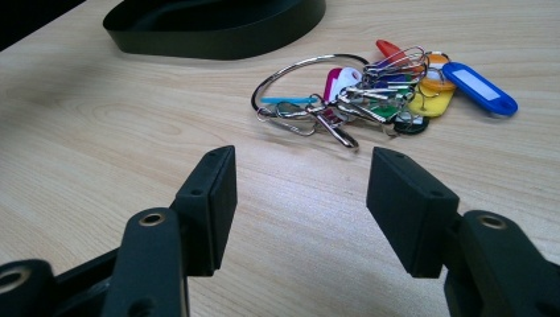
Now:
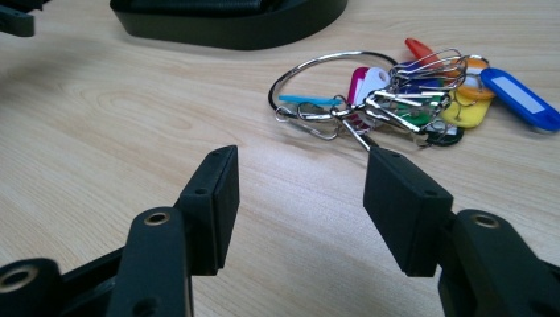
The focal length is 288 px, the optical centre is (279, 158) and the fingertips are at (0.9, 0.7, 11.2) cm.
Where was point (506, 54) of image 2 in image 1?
[468, 50]
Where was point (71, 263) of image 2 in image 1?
[71, 262]
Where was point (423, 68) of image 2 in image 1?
[390, 65]
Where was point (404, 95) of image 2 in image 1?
[373, 90]
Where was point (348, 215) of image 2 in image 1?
[327, 203]
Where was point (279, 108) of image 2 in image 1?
[260, 108]
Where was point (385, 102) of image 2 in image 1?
[356, 98]
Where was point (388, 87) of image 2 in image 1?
[359, 84]
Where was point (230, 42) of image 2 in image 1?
[216, 53]
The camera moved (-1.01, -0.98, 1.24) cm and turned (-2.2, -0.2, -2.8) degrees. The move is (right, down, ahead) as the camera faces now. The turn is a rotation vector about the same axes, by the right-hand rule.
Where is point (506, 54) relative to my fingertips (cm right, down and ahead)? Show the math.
In image 1: (468, 50)
Lens distortion: small
Corrected for the turn = (468, 50) rotated by (2.2, 0.2, 2.8) degrees = (478, 47)
Parallax in x = 478 - 506 = -28 px
Pixels from centre = 478 - 279 = 199 px
Depth = (focal length · move right - pixels from centre · move ahead) / parallax = (288 · (-1.01) - 199 · 1.24) / (-28) = (-290.88 - 246.76) / (-28) = -537.64 / (-28) = 19.2 cm
Right of the camera ≈ 15.3 cm
Down from the camera ≈ -7.0 cm
From the fingertips = (right, down, depth) - fingertips = (15.3, -7.0, 19.2) - (0.9, 0.7, 11.2) = (14.4, -7.7, 8.0) cm
Between the fingers? no
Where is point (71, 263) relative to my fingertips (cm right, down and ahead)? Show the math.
In image 1: (71, 262)
Lens distortion: small
Corrected for the turn = (71, 262) rotated by (2.2, 0.2, 2.8) degrees = (71, 239)
Parallax in y = 239 - 263 = -24 px
Pixels from centre = 239 - 158 = 81 px
Depth = (focal length · move down - pixels from centre · move ahead) / parallax = (288 · (-0.98) - 81 · 1.24) / (-24) = (-282.24 - 100.44) / (-24) = -382.68 / (-24) = 15.9 cm
Right of the camera ≈ -11.6 cm
Down from the camera ≈ 5.9 cm
From the fingertips = (right, down, depth) - fingertips = (-11.6, 5.9, 15.9) - (0.9, 0.7, 11.2) = (-12.5, 5.2, 4.7) cm
Between the fingers? no
